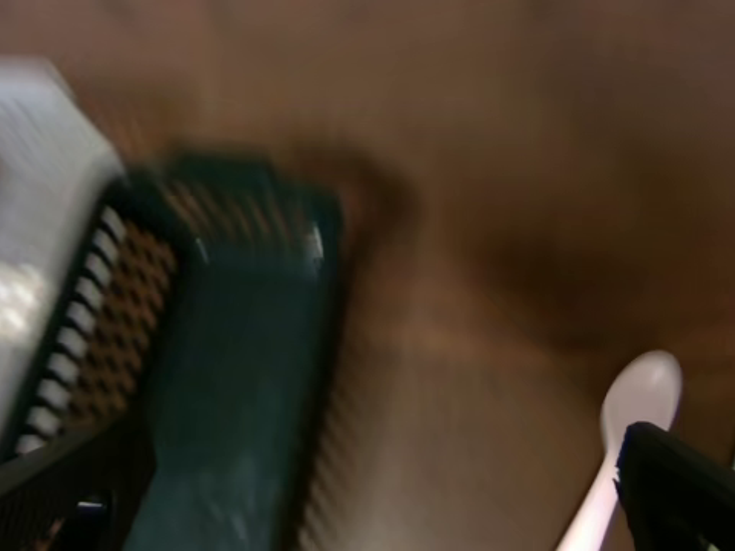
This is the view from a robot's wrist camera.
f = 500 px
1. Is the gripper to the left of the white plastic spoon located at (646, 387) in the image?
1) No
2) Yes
2
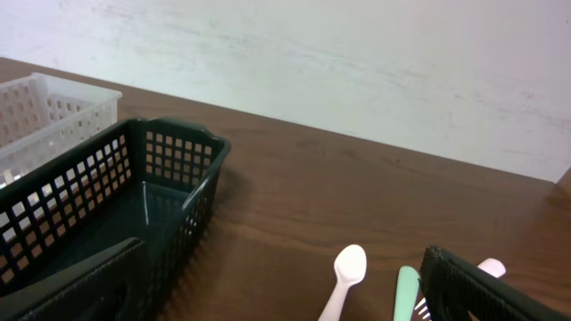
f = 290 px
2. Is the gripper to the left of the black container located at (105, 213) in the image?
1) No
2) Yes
1
